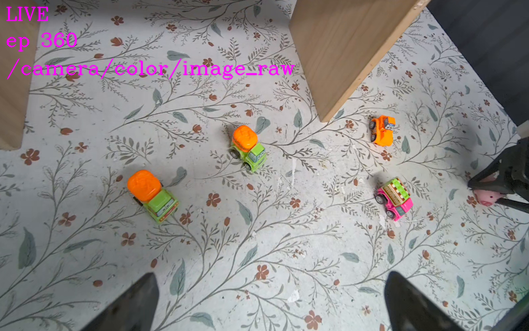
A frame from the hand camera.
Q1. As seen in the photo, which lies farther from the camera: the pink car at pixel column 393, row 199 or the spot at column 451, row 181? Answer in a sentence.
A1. Between the pink car at pixel column 393, row 199 and the spot at column 451, row 181, the one lying at greater depth is the spot at column 451, row 181.

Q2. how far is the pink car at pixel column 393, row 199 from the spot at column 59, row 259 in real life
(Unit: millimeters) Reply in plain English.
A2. Straight-line distance, the spot at column 59, row 259 to the pink car at pixel column 393, row 199: 385mm.

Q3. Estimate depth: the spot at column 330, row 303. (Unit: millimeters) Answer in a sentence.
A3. Seen from the camera, the spot at column 330, row 303 lies at a depth of 271mm.

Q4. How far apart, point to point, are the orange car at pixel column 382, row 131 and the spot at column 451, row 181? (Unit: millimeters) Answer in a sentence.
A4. distance from the orange car at pixel column 382, row 131 to the spot at column 451, row 181 is roughly 153mm

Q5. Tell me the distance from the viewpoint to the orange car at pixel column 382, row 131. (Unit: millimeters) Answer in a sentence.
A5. The distance between the lens and the orange car at pixel column 382, row 131 is 355mm.

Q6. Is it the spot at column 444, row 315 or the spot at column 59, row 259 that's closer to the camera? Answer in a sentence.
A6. The spot at column 444, row 315 and the spot at column 59, row 259 differ in depth, and the closer of them is the spot at column 444, row 315.

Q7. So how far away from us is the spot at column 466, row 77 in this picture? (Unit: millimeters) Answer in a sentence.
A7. The estimated depth of the spot at column 466, row 77 from the camera is 497mm.

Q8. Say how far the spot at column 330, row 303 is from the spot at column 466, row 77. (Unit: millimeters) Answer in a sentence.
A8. The real-world distance between the spot at column 330, row 303 and the spot at column 466, row 77 is approximately 558mm.

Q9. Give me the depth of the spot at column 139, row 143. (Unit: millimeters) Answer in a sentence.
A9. Measured from the camera, the spot at column 139, row 143 is 284mm away.

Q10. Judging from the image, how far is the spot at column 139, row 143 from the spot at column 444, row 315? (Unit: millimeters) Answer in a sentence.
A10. The real-world distance between the spot at column 139, row 143 and the spot at column 444, row 315 is approximately 306mm.

